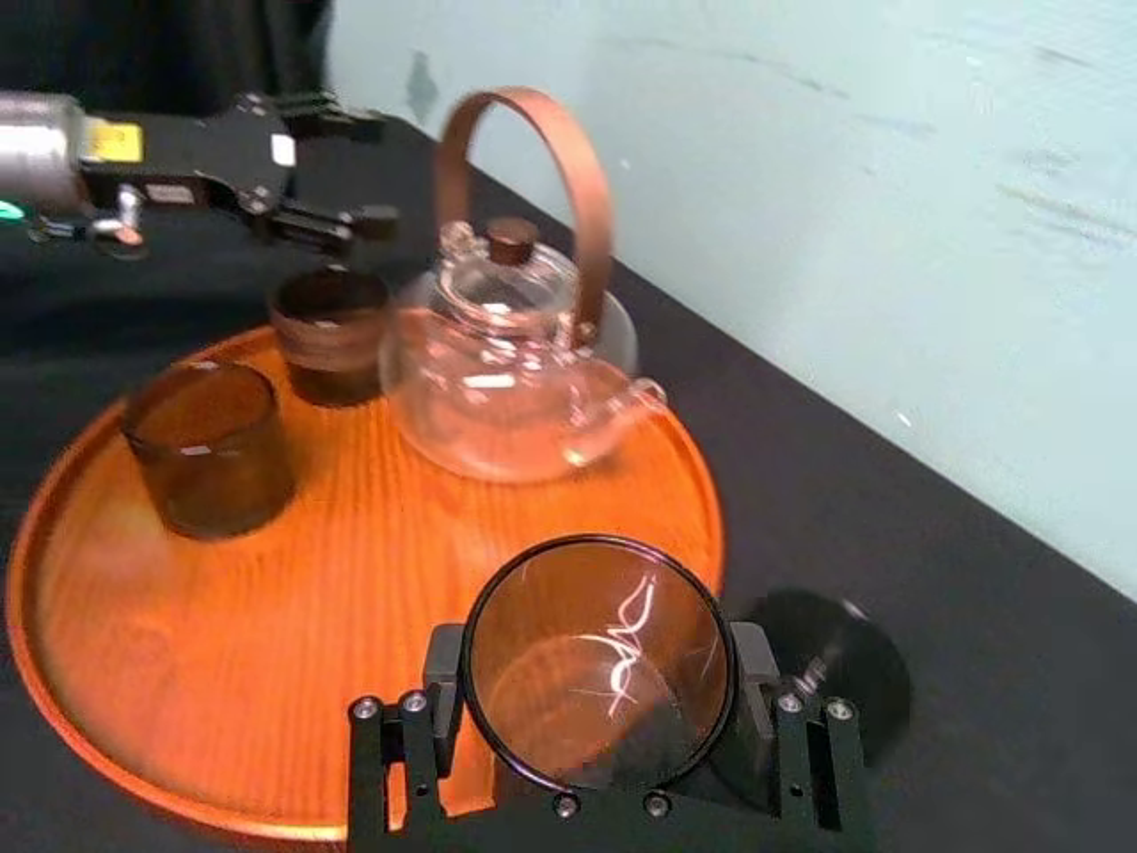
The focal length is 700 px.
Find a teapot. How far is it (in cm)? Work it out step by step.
Pixel: (507, 359)
Endpoints: (448, 119), (548, 478)
Size in the image = √((548 − 448)² + (478 − 119)²) = 373 px
Actual size ≈ 18.9 cm
Distance from the camera = focal length × actual size ÷ size in the image = 700 × 18.9 ÷ 373 = 35.5 cm
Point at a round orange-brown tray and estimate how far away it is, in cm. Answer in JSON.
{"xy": [199, 667], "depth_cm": 28.6}
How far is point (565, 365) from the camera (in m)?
0.34
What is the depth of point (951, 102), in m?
0.36
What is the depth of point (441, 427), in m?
0.36
